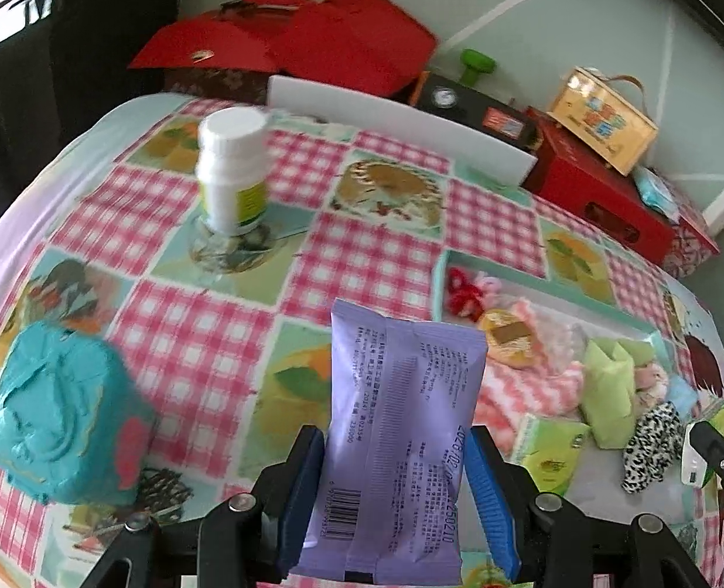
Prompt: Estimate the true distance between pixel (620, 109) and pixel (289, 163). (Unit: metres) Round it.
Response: Around 0.59 m

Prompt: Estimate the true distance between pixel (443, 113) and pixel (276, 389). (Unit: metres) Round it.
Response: Around 0.43 m

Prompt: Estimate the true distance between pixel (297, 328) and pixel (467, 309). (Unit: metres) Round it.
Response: Around 0.13 m

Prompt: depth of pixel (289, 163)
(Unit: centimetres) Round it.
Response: Around 37 cm

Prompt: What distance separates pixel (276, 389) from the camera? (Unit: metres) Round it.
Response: Around 0.23 m

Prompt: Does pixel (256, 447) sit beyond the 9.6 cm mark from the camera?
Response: Yes

